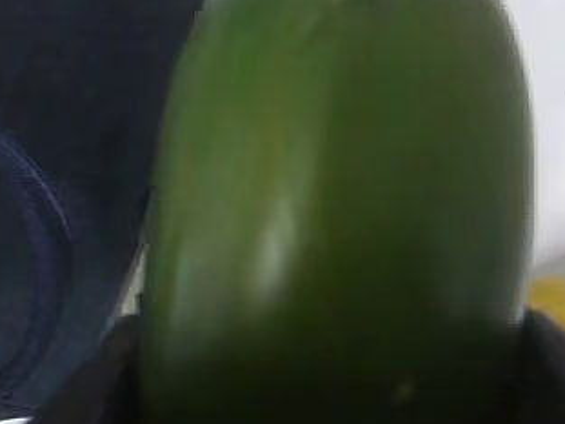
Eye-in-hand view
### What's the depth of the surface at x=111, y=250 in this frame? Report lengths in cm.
Roughly 40.1 centimetres.

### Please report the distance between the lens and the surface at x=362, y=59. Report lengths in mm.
Depth: 82 millimetres.

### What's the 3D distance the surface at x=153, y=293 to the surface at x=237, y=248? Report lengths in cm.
It's about 1.4 centimetres.

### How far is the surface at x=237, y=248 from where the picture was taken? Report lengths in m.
Around 0.085 metres.

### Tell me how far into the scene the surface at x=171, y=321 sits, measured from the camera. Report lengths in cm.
It's about 9.1 centimetres away.

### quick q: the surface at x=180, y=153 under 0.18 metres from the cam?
yes

